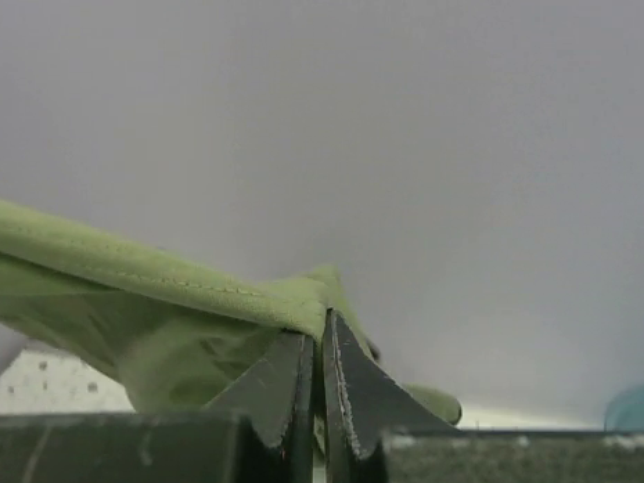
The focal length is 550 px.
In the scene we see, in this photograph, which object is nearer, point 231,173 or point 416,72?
point 416,72

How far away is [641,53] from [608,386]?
0.404 meters

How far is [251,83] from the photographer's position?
542 millimetres

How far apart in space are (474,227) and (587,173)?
12.1cm

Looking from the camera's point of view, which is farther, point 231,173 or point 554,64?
point 231,173

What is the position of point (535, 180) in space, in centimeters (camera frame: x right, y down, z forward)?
(20.5, -5.9, 52.4)

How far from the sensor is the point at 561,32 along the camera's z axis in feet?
1.446

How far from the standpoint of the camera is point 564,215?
0.538 m

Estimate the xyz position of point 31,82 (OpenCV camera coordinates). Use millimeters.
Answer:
(-328, -179, 615)

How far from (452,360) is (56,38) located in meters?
0.589

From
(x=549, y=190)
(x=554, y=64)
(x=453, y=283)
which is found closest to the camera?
(x=554, y=64)

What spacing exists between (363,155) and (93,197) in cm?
36.4

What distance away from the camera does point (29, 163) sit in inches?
27.31

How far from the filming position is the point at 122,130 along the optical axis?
2.041 feet

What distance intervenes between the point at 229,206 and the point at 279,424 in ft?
1.927

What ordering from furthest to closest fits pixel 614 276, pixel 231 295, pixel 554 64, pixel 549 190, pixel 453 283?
pixel 453 283 > pixel 614 276 > pixel 549 190 > pixel 554 64 > pixel 231 295

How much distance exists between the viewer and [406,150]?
542mm

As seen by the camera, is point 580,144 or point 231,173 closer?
point 580,144

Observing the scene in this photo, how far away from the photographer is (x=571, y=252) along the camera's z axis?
56.0cm

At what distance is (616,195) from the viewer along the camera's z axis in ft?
1.677

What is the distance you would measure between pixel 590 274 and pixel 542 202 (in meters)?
0.104

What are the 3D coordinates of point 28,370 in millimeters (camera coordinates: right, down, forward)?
(-499, 219, 915)

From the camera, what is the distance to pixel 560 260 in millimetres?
569
